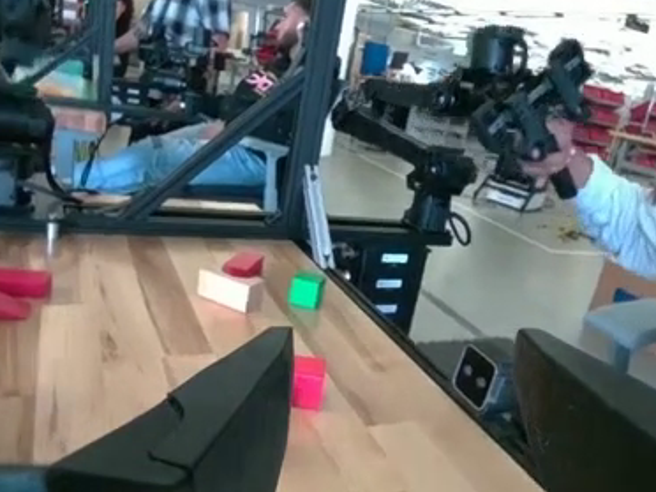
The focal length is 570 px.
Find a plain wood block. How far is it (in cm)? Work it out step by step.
Pixel: (238, 293)
Edge pixels: (198, 287), (261, 296)
Size in the image = √((261 - 198)² + (296 - 287)²) = 64 px
Actual size ≈ 6.9 cm
Distance = focal length × actual size / size in the image = 570 × 6.9 / 64 = 61.5 cm
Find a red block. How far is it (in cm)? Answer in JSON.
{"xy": [14, 281], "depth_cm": 52.5}
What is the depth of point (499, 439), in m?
0.448
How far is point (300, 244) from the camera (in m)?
0.827
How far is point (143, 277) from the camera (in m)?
0.614
